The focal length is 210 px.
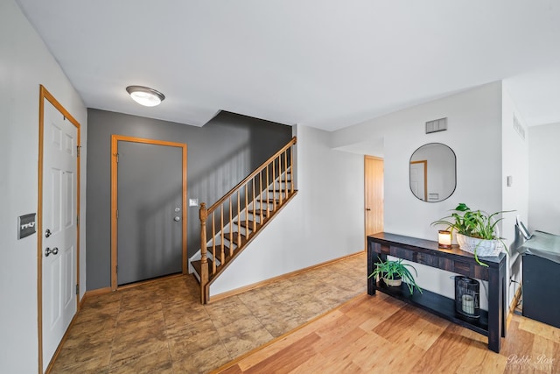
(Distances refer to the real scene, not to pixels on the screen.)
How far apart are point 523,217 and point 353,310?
9.64 feet

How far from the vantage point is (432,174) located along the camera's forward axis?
250cm

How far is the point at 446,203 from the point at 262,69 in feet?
7.93

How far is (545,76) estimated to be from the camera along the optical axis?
6.46ft

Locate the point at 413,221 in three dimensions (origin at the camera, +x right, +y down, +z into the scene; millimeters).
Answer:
(1661, 425, 2643)

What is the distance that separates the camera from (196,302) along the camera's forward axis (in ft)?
8.29

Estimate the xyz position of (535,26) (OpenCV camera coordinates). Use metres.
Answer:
(1.65, -1.03, 1.37)

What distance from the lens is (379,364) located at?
1.62 metres

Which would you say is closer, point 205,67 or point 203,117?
point 205,67

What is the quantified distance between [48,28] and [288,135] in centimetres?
361

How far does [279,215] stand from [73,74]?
2674 millimetres

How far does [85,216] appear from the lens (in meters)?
2.64

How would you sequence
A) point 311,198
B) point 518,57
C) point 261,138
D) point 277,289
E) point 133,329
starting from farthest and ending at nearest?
point 261,138
point 311,198
point 277,289
point 133,329
point 518,57

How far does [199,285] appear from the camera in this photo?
295 centimetres

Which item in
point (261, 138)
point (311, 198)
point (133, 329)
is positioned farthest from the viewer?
point (261, 138)

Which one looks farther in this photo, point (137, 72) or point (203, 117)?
point (203, 117)

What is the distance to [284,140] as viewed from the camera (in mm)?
4578

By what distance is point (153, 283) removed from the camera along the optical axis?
304 centimetres

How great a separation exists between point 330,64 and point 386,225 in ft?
7.17

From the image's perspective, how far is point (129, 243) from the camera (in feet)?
9.68

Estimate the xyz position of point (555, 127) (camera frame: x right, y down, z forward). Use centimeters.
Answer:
(417, -90, 322)

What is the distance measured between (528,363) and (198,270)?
3312mm

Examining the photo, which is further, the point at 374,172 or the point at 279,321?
the point at 374,172
